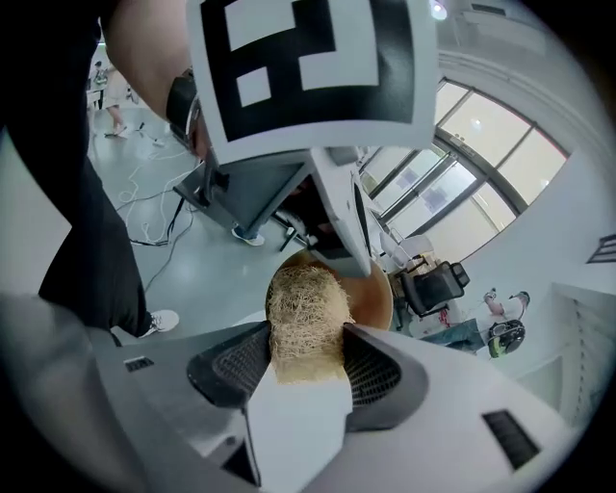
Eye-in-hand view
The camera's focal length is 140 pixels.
I need to know: is pixel 388,149 over 1 m from the camera? Yes or no?
yes
What depth does the camera see pixel 405,158 at? Answer in m.
2.71 m
Less than 3 m between the lens and pixel 261,246? Yes or no?
yes
